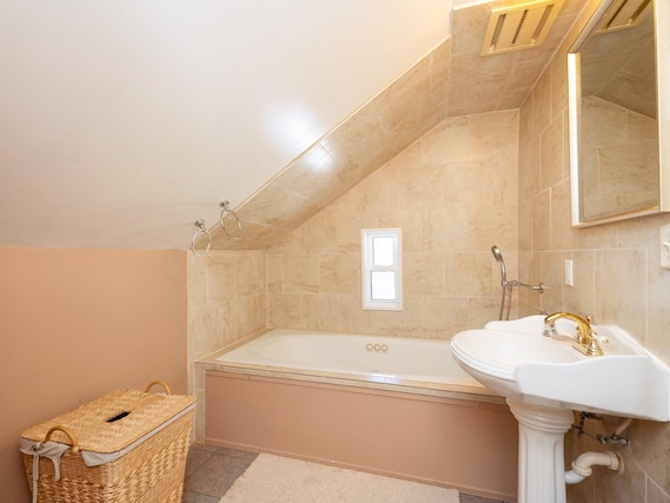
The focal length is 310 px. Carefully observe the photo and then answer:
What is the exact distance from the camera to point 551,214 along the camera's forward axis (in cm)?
174

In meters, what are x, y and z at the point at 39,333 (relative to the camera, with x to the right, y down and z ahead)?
(-1.27, 0.35, 1.31)

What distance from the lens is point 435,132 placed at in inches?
101

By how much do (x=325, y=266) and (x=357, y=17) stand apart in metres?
2.00

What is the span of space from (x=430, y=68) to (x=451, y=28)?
26 cm

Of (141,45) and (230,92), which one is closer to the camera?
(141,45)

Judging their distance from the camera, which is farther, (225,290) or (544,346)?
(225,290)

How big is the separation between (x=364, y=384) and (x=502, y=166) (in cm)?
195

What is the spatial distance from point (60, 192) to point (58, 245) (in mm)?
419

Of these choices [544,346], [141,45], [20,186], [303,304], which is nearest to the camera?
[141,45]

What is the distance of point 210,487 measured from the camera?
66.2 inches

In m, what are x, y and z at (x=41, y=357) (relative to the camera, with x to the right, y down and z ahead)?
(-1.27, 0.46, 1.32)

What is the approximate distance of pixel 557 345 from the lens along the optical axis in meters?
1.26

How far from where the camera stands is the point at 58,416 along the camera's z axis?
132cm

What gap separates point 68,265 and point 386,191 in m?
2.19

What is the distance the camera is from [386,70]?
1545 millimetres

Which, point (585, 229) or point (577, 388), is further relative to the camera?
point (585, 229)

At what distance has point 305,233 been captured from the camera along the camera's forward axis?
2.90 meters

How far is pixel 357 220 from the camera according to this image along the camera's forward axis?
2.76 meters

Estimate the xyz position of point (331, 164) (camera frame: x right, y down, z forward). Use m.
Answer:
(-0.03, -0.60, 2.14)

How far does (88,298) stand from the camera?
149 cm

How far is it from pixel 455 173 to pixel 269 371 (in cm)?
206

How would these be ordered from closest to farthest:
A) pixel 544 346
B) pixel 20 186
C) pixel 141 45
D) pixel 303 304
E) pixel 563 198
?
pixel 141 45 < pixel 20 186 < pixel 544 346 < pixel 563 198 < pixel 303 304
